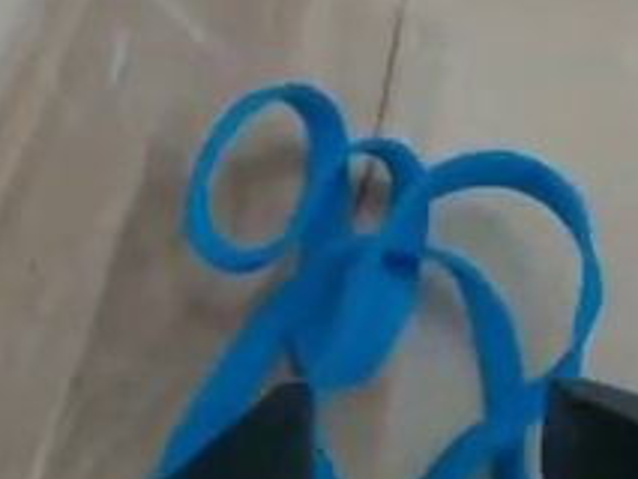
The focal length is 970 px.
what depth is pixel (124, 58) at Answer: 158 millimetres
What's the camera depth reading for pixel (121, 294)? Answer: 140 millimetres
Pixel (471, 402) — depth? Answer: 143 millimetres
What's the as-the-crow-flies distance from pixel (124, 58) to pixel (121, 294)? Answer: 41 millimetres
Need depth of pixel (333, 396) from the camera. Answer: 138 millimetres
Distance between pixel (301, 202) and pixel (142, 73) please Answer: 34 millimetres
